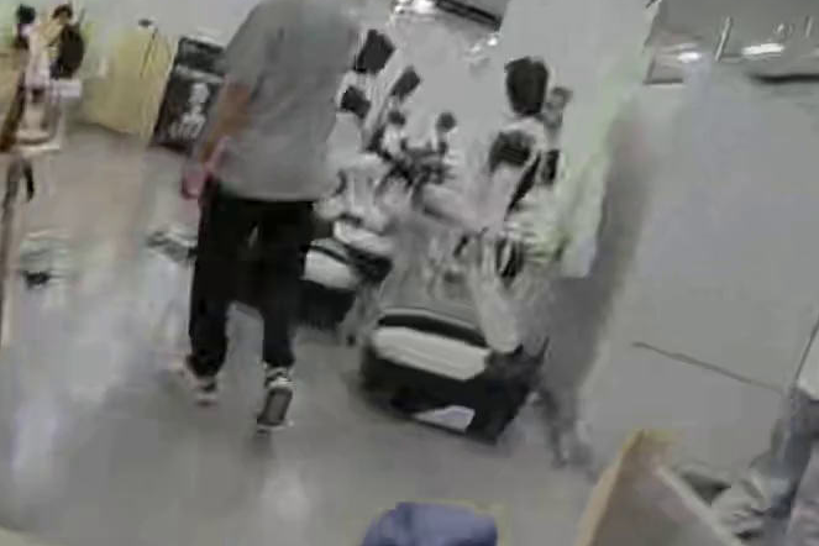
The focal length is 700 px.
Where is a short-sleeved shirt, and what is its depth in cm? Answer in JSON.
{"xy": [290, 53], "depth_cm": 209.0}
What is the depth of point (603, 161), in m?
3.438
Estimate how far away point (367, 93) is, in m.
3.510
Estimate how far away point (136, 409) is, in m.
2.152
